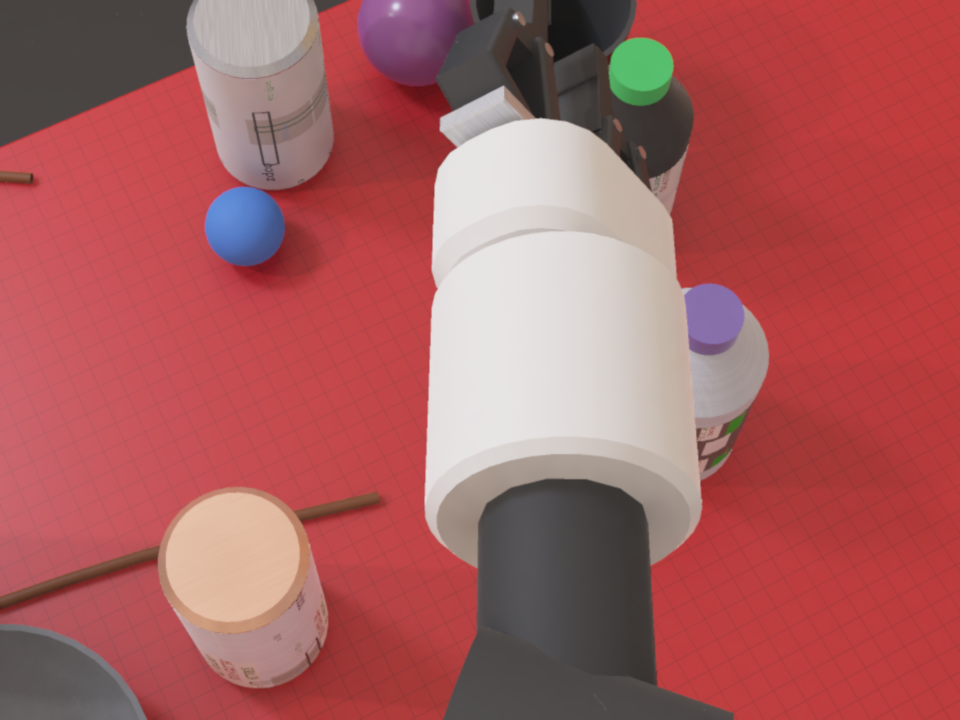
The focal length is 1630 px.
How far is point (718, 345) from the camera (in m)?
0.73
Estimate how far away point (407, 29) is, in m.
0.89
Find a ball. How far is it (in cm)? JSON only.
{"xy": [244, 226], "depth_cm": 86.4}
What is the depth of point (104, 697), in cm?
78.0
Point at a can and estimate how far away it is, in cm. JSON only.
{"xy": [245, 586], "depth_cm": 70.4}
